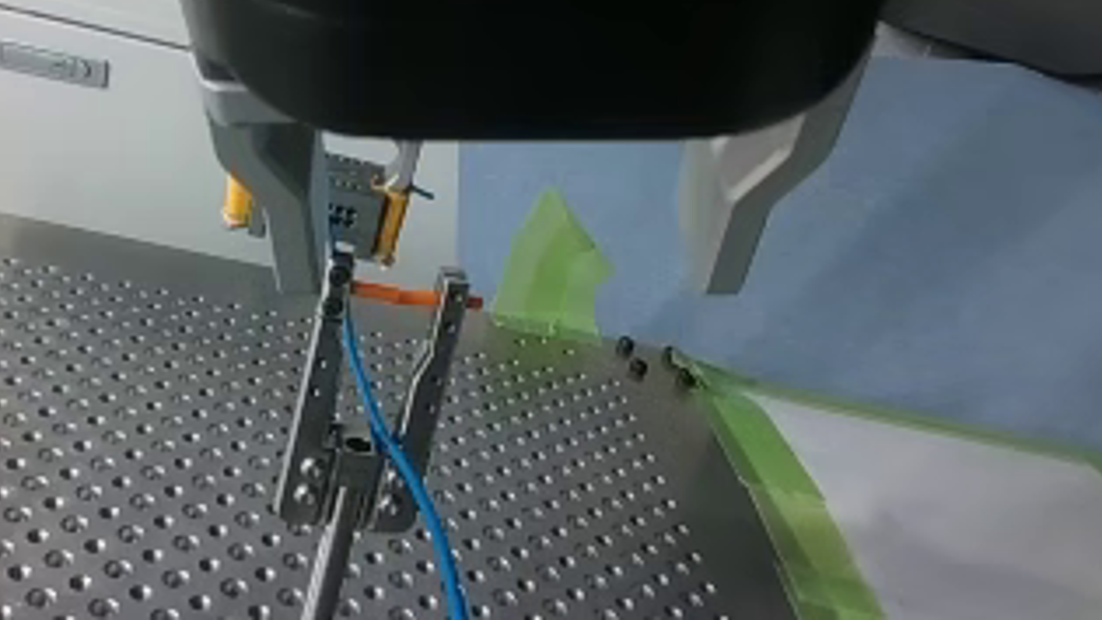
Q1. I'd like to know the width of the green tape at pixel [557, 267]. In mm, please. Just the number.
A1. 66

Q2. please estimate depth for the green tape at pixel [557, 267]
In mm, please. Just the number.
A2. 677

